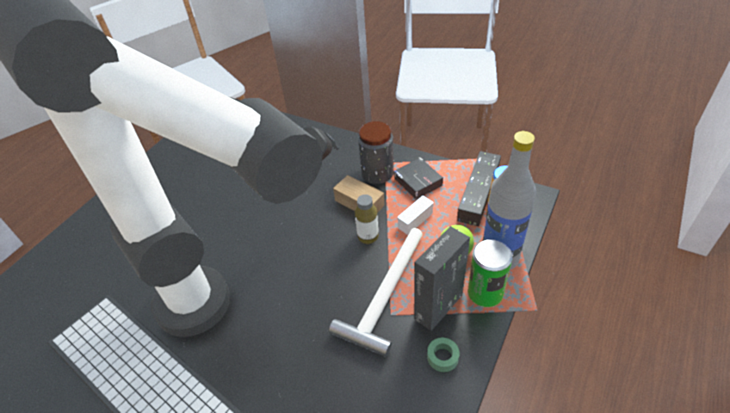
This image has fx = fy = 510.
Q: Judge whether the can seen at [489, 273] lies more than 60 inches away from the camera. Answer yes or no.
A: No.
Q: The box seen at [478, 189] is less than 17 inches from camera, true? Answer yes or no.
A: No.
Q: the depth at the block seen at [415, 215]?
A: Roughly 41.7 inches.
Q: depth from camera for the point at [550, 224]
A: About 90.0 inches.
Q: Which is closest to the camera between the point at [611, 340] and the bottle seen at [366, 219]?
A: The bottle seen at [366, 219], it seems.
Q: Is the point at [227, 140] farther from the camera than the point at [497, 286]? Answer yes or no.
A: No.
Q: Estimate how far from the lens the point at [148, 280] is.
A: I'd say 31.5 inches.
